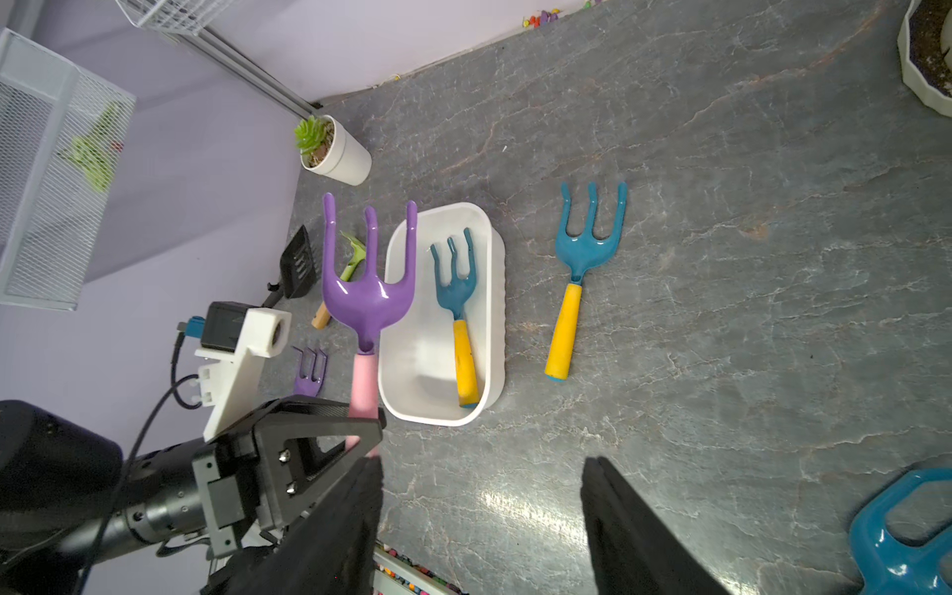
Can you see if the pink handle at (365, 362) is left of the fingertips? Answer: yes
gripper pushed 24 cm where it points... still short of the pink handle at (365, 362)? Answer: no
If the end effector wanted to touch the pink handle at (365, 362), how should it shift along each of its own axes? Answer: left 8.7 cm, down 7.1 cm, forward 13.9 cm
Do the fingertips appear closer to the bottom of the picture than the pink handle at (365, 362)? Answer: yes
